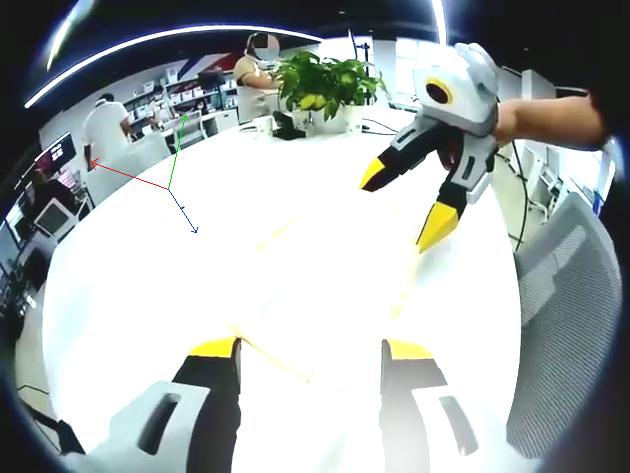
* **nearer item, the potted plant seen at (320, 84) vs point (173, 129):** the potted plant seen at (320, 84)
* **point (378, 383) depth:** 137 mm
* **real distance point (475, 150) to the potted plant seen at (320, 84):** 600 mm
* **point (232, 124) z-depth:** 2739 mm
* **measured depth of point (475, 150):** 125 mm
